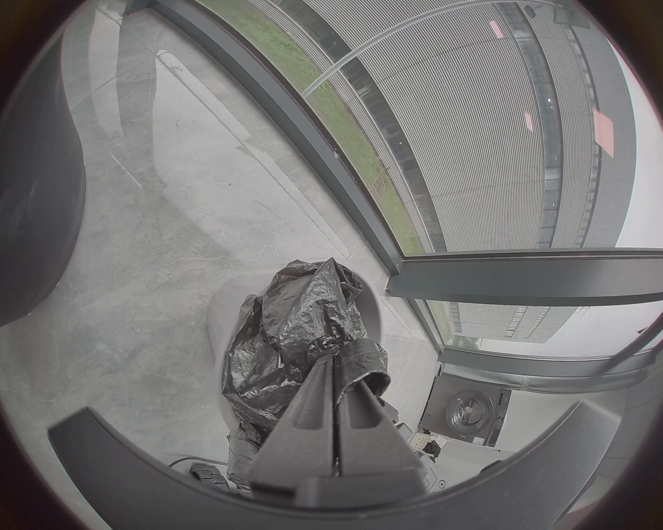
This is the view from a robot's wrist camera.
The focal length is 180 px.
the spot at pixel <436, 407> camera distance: 1400 mm.
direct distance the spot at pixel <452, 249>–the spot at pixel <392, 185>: 336 mm.
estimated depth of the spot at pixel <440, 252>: 638 mm.
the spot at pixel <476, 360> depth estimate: 1348 mm.
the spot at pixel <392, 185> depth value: 499 mm.
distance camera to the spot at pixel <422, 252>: 685 mm.
